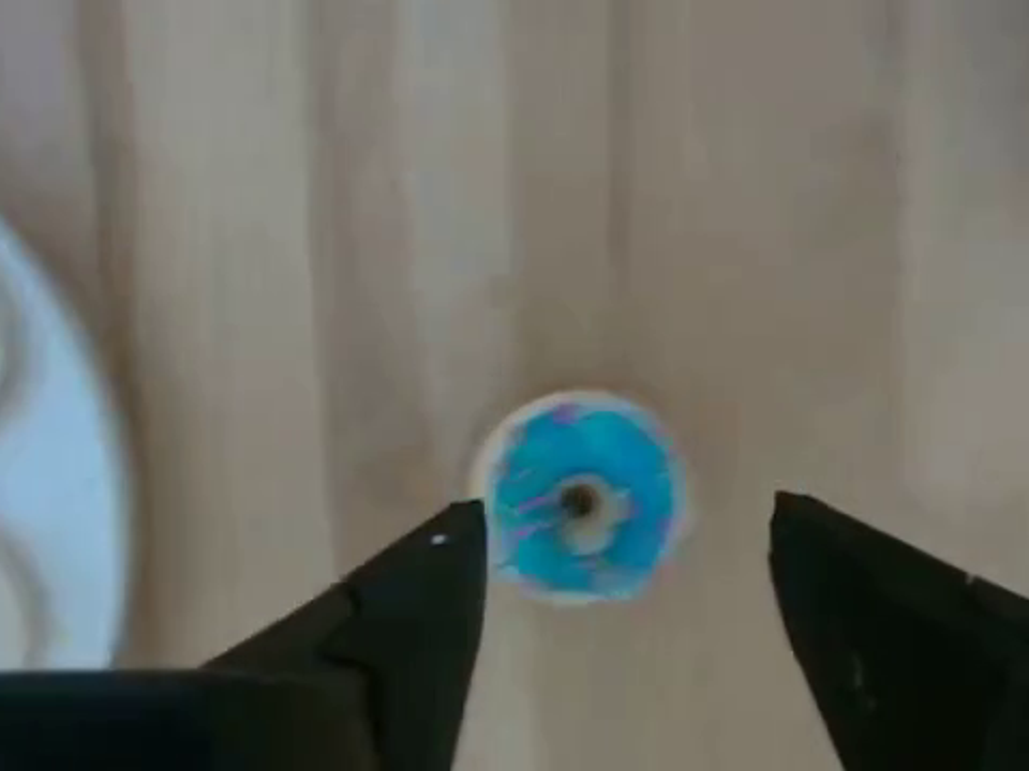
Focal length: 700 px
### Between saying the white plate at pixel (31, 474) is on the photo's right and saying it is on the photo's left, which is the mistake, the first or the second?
The first

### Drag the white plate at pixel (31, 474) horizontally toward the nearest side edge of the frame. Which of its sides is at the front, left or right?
Left

